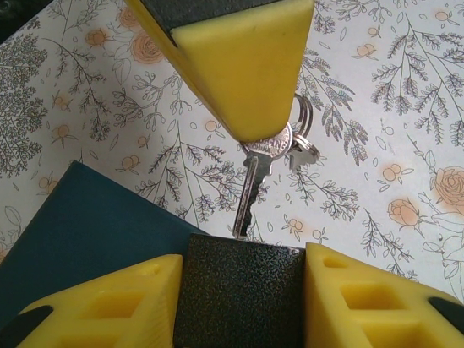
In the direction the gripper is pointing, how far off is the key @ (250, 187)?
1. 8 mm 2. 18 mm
2

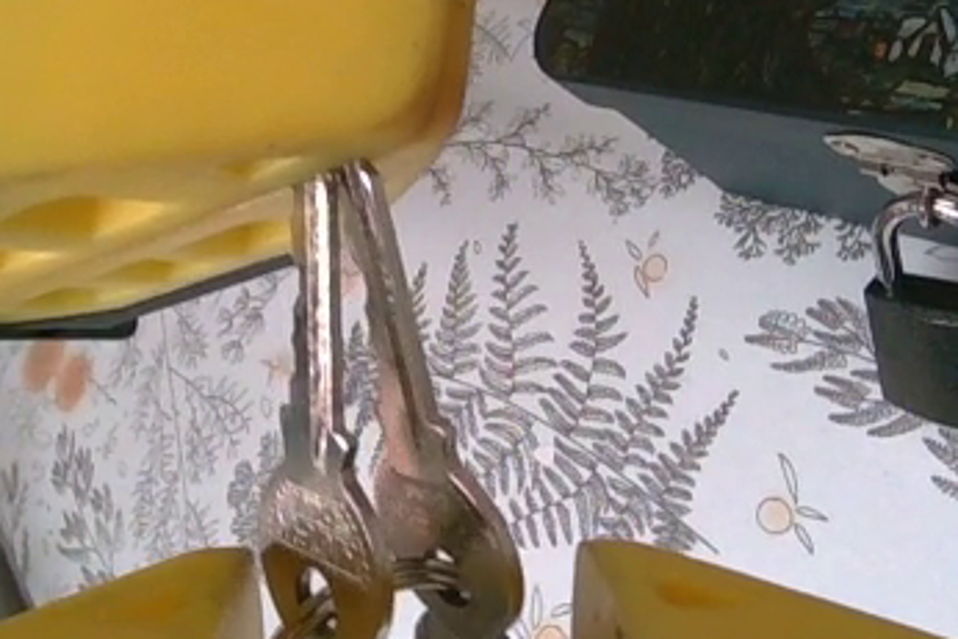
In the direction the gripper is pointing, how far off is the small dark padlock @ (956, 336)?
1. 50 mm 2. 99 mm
2

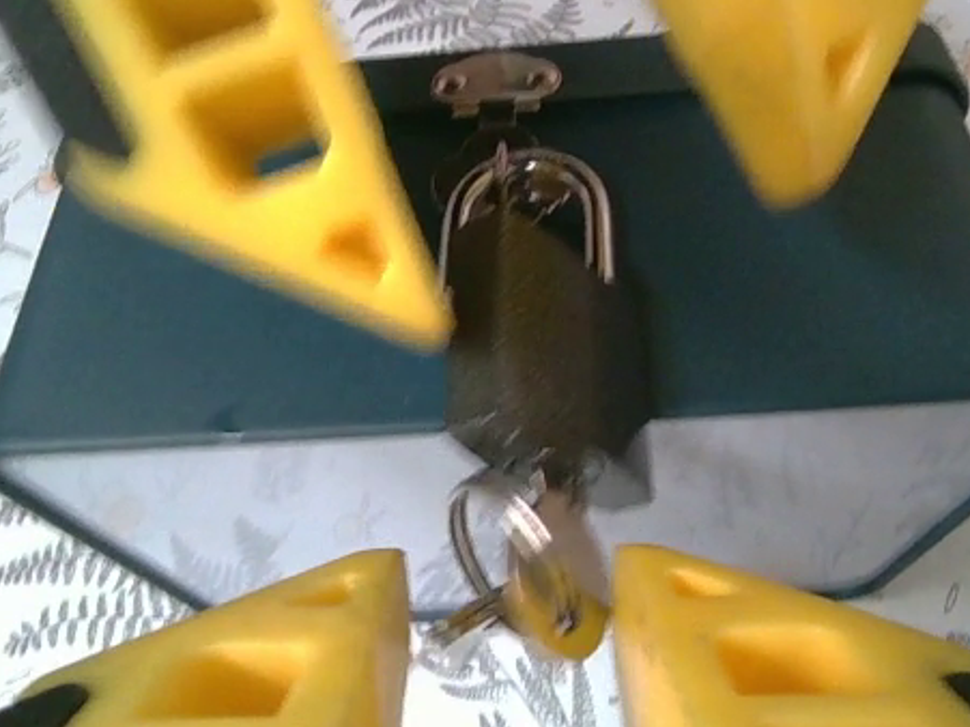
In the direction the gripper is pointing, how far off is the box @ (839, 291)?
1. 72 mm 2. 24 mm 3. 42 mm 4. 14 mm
3

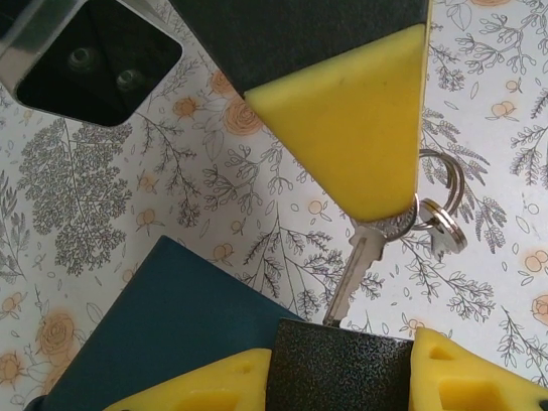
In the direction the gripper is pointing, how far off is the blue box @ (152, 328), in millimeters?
16 mm

